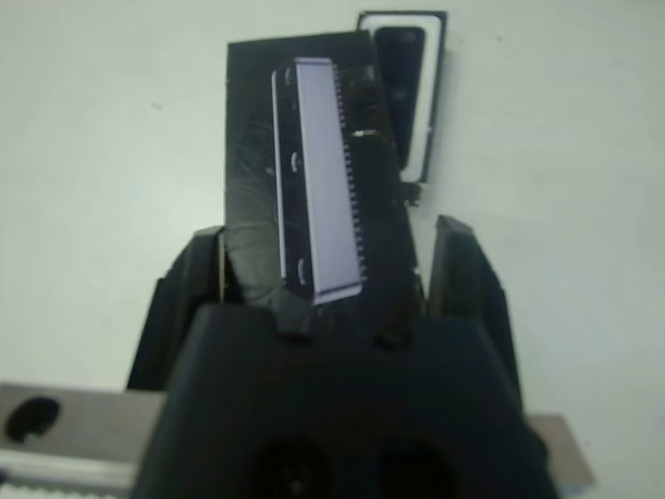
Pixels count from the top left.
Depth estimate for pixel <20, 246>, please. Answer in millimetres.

Close to 191 mm.

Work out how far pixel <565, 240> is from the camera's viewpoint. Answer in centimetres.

It's roughly 15.5 cm from the lens.

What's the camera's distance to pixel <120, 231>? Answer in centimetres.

It's 18.5 cm away.

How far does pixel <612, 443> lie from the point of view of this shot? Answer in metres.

About 0.130 m.

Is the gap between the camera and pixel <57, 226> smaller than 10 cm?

nope

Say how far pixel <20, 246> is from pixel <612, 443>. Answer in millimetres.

Around 326 mm.

